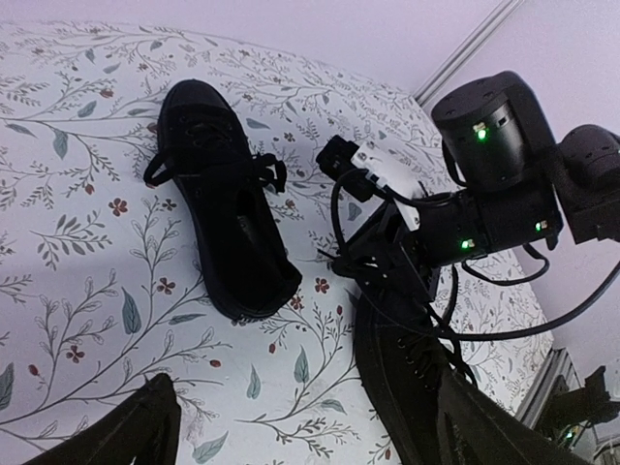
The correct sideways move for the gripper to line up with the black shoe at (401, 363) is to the right.
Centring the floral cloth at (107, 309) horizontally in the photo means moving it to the right.
